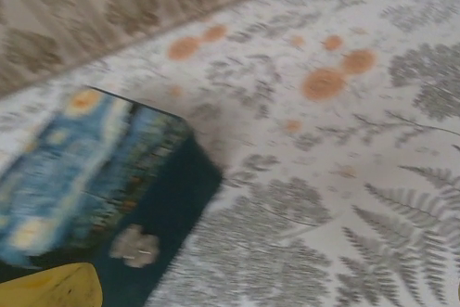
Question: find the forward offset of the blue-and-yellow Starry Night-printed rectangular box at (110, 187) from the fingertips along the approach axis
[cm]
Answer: 13.1

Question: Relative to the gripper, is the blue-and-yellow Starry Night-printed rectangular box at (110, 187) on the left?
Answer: Yep.

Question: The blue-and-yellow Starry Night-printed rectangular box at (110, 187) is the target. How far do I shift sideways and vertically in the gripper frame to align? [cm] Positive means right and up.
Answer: [-10.7, -5.5]

